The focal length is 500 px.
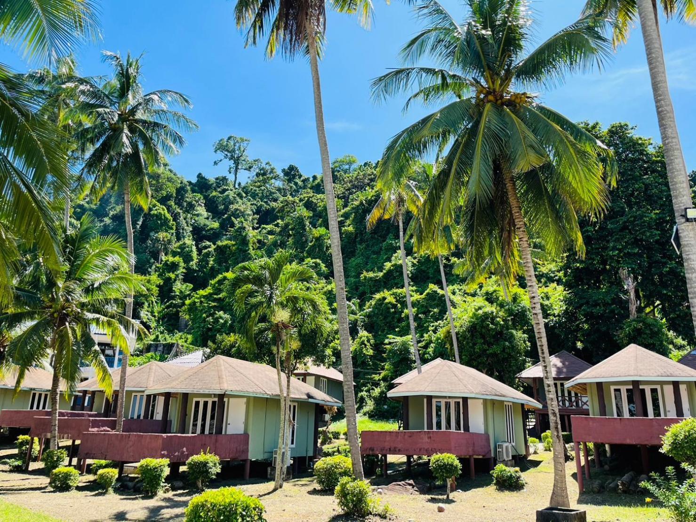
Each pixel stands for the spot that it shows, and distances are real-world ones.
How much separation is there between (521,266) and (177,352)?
37.4m

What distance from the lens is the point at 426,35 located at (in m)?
15.6

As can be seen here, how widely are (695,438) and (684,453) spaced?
43 cm

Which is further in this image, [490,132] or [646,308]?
[646,308]

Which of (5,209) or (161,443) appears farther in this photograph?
(161,443)

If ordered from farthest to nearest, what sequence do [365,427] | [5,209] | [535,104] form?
[365,427] → [535,104] → [5,209]

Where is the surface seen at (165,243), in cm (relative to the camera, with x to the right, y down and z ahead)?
(-2486, -237, 6800)

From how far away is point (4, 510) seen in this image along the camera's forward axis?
12.6 metres

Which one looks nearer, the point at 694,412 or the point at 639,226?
the point at 694,412

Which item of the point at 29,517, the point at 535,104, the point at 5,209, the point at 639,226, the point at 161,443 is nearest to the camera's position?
the point at 5,209

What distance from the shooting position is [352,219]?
2489 inches

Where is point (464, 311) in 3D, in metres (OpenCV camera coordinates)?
(8.37, 3.61, 35.81)

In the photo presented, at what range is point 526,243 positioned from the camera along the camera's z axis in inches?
564

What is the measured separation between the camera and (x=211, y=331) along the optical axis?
50594mm

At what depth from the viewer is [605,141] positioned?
33.5 metres

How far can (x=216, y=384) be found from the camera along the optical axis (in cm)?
2072

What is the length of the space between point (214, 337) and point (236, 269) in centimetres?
3251

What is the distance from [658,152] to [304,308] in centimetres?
2733

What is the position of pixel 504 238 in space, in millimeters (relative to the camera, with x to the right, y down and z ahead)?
(5172, -732, 16531)

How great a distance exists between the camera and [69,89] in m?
22.1

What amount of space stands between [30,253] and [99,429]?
8.68m

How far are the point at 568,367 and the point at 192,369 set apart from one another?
20808mm

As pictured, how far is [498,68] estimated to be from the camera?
14789 millimetres
